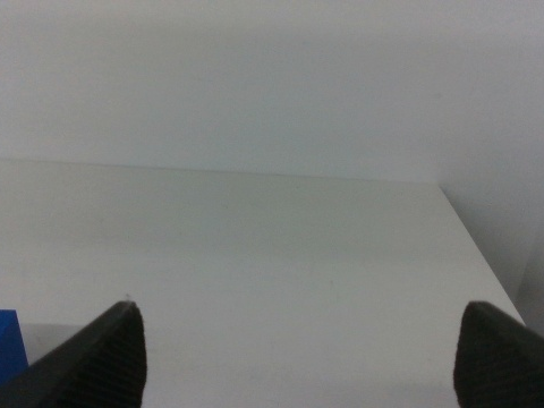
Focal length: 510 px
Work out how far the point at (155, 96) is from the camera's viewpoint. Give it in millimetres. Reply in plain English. The range from the camera to the point at (155, 96) is 606 millimeters.
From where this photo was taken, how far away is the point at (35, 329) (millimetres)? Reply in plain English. The range from the camera to the point at (35, 329) is 374 millimeters.
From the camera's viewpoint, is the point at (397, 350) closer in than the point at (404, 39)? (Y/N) Y
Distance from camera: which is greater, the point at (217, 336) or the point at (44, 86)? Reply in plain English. Between the point at (217, 336) and the point at (44, 86), the object deeper in the scene is the point at (44, 86).
